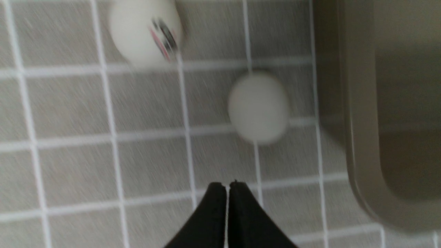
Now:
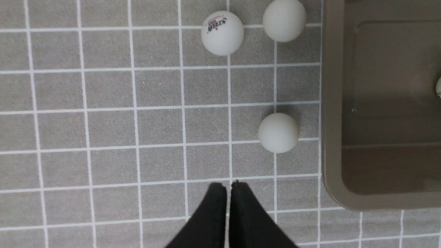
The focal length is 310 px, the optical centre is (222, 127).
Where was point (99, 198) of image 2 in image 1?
out of view
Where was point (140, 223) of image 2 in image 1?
out of view
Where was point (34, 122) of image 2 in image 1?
out of view
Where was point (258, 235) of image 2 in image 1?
on the gripper
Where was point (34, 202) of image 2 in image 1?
out of view
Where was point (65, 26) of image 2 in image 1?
out of view
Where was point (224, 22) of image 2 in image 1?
out of view
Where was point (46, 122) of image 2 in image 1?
out of view
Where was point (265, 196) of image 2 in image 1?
hidden
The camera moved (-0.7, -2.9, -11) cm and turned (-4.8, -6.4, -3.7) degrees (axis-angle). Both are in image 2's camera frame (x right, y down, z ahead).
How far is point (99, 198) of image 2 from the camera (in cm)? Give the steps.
Same point in image 1: out of view, so can't triangulate
Depth by eye ≈ 31.9 cm
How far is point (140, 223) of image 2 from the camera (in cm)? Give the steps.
Same point in image 1: out of view, so can't triangulate
Depth by eye ≈ 32.7 cm
